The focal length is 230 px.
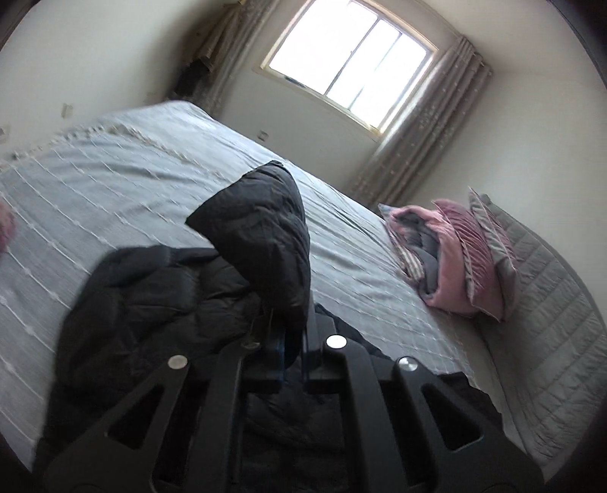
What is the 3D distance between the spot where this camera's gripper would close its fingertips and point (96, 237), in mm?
347

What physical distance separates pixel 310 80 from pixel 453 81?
1603 millimetres

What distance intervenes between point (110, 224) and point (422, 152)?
103.16 inches

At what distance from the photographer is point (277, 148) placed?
226.4cm

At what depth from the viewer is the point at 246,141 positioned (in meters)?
1.087

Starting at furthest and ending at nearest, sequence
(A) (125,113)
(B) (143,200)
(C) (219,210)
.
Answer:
(A) (125,113)
(B) (143,200)
(C) (219,210)

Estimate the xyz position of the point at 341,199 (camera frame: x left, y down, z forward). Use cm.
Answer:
(-25.6, -22.8, 121.9)

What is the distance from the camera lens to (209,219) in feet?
0.254

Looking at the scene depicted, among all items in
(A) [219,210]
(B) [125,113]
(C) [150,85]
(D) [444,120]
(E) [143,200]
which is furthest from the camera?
(D) [444,120]

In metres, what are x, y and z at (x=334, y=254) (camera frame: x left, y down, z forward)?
(-0.121, 0.037, 0.688)

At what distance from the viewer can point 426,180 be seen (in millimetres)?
2261

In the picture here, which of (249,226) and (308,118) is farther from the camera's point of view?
(308,118)

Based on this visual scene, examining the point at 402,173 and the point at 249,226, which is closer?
the point at 249,226

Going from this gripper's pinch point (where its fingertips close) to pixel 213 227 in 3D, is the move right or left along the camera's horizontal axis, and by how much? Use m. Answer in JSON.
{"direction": "left", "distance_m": 0.027}

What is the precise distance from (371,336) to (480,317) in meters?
0.938

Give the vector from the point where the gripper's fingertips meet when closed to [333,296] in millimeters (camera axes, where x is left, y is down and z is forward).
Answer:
(-93, 91, 398)

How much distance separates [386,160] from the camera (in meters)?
2.196

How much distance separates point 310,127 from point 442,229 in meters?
1.739

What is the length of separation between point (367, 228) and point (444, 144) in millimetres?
1919

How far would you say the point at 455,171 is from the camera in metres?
1.904

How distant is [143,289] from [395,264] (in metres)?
0.942

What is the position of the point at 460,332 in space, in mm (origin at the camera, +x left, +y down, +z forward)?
(-778, 422, 820)

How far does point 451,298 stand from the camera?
798mm

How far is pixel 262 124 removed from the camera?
2124 millimetres

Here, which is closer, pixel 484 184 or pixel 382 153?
pixel 484 184

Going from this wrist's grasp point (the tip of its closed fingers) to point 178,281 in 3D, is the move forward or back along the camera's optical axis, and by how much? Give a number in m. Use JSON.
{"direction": "forward", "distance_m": 0.163}

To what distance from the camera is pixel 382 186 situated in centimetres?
229.7
